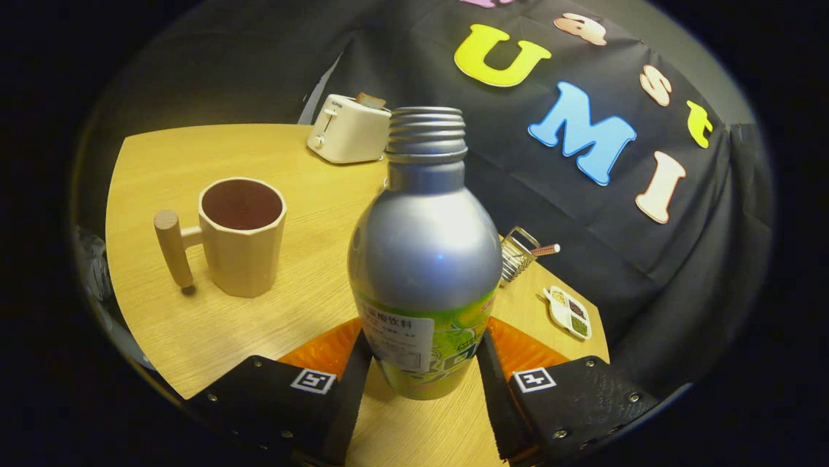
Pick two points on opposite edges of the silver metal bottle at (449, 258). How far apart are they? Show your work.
Real size ~ 5.8 cm
Opposite edges: (354, 230), (501, 274)
Size in the image = sqrt((501 - 354)**2 + (274 - 230)**2) = 153 px
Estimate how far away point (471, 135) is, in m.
0.716
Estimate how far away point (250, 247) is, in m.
0.156
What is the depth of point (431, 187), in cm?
8.0
